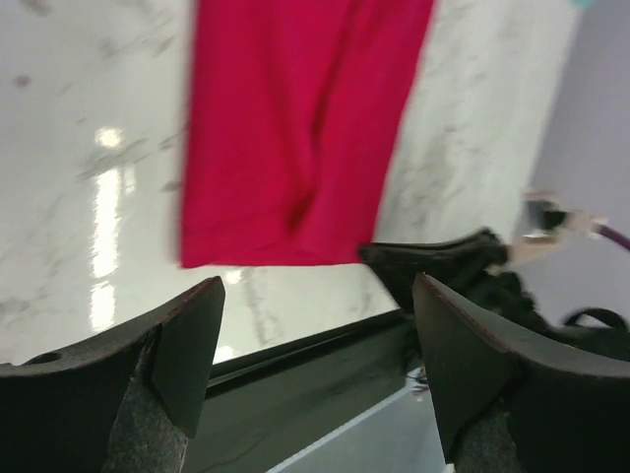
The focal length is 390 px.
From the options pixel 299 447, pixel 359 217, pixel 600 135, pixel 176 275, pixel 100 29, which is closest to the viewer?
pixel 100 29

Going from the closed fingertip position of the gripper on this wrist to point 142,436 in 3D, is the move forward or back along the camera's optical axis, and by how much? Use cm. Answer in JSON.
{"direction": "back", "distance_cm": 6.6}

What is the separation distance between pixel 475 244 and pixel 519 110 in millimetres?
377

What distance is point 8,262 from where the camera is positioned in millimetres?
189

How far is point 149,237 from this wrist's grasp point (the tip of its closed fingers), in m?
0.136

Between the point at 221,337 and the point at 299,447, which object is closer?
the point at 221,337

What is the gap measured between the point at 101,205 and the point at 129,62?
0.078m

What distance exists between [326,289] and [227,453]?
0.170 meters

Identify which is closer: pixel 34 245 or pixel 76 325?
pixel 34 245

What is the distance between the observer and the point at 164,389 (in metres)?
0.094

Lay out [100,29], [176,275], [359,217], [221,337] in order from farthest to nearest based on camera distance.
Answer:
[359,217], [221,337], [176,275], [100,29]

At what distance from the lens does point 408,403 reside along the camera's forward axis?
604 mm

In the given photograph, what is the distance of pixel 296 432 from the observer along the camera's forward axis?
40.3 cm

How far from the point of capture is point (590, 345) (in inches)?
10.09

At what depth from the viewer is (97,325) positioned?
22.9cm

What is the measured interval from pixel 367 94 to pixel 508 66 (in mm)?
313

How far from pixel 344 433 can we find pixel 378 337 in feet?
0.423

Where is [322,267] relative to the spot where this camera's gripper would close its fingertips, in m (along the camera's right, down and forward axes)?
(0.003, 0.009, 0.213)

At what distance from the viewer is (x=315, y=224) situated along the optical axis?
1.033ft

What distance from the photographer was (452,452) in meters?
0.107

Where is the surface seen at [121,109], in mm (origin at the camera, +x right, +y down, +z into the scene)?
(-106, -69, 205)

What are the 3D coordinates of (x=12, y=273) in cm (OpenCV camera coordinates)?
(-15.4, 1.8, 19.1)

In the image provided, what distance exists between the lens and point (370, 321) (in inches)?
18.13

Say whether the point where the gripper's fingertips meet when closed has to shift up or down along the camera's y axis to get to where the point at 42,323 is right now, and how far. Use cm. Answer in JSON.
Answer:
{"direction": "down", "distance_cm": 2.8}

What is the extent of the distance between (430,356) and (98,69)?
20.3 centimetres

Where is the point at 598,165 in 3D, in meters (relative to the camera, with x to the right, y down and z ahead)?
(0.506, -0.133, 0.693)

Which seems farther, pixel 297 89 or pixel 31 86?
pixel 297 89
